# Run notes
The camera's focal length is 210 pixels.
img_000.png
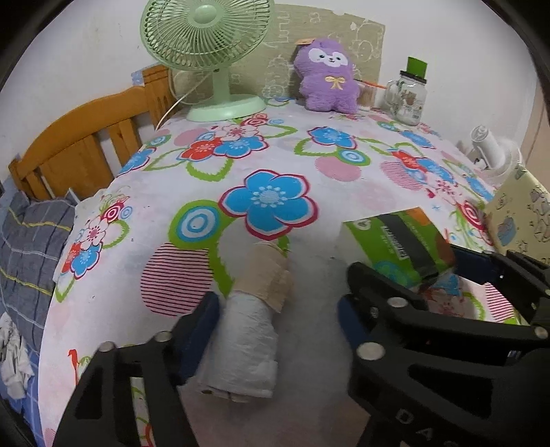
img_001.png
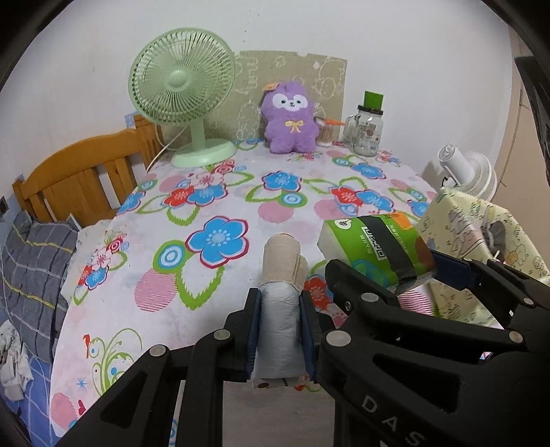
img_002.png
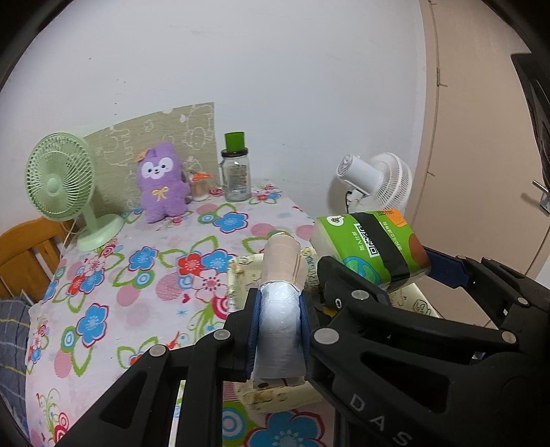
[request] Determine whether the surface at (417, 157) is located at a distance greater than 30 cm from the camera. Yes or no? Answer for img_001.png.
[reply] yes
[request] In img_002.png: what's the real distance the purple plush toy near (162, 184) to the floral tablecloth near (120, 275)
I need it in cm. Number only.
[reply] 25.7
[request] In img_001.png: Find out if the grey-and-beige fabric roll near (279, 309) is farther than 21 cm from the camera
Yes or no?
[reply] no
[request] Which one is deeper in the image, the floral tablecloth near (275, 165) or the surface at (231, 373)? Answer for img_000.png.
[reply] floral tablecloth near (275, 165)
